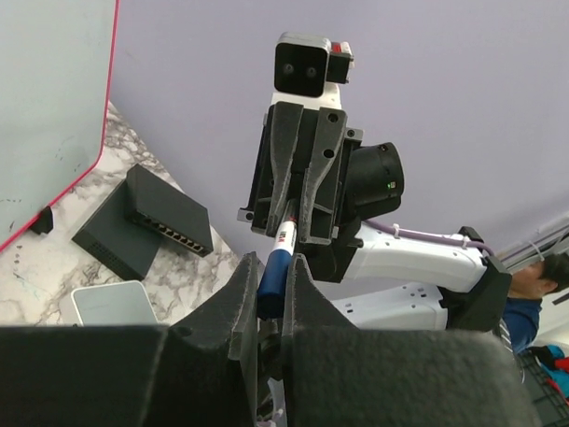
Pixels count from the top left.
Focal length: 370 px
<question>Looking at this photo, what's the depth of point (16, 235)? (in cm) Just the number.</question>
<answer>37.3</answer>
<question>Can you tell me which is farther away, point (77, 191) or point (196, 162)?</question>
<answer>point (196, 162)</answer>
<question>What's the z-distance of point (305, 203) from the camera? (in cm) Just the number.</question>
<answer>21.1</answer>
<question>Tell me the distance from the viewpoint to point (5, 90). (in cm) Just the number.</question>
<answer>29.0</answer>
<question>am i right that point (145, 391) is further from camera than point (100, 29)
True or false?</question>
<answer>false</answer>
